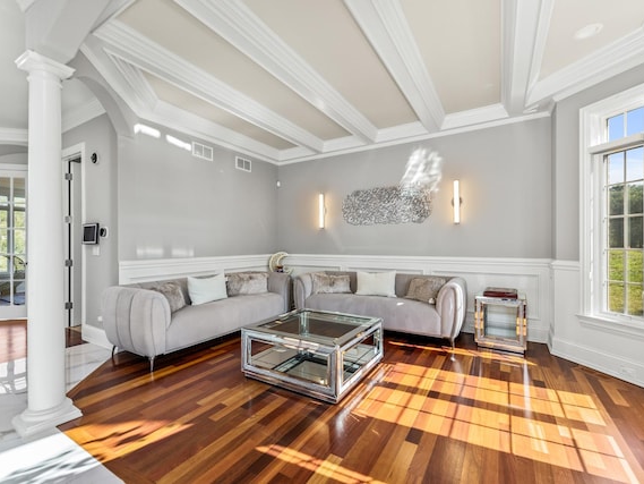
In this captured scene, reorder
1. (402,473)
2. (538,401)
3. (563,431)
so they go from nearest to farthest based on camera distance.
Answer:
1. (402,473)
2. (563,431)
3. (538,401)

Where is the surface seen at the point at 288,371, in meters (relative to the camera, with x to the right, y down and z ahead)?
(-0.30, 1.13, 2.86)

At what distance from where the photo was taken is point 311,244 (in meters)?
5.66

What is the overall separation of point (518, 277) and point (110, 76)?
4887mm

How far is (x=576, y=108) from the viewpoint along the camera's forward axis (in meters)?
3.26

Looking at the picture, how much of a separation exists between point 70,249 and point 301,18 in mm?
4306

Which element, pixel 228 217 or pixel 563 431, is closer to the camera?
pixel 563 431

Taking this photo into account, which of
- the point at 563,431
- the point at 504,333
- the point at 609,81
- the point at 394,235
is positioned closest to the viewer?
the point at 563,431

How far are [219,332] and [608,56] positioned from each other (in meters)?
4.59

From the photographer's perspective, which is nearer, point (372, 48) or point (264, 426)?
point (264, 426)

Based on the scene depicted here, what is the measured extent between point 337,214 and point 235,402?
3.48 m

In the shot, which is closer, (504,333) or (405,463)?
(405,463)

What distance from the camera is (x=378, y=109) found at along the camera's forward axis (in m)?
4.05

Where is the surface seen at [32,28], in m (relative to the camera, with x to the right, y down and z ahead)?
(-1.89, -1.39, 2.14)

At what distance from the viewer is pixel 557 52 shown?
2867 millimetres

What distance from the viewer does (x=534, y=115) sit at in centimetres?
386

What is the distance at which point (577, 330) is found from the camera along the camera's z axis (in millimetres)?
3234

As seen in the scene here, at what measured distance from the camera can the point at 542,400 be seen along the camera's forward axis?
96.7 inches

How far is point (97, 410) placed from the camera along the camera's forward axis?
2348 mm

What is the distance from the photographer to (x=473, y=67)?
10.2 ft

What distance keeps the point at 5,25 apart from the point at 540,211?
17.6 ft

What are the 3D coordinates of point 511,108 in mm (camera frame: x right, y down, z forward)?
(2162, -1529, 3720)

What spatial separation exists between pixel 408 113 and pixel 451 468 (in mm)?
3789
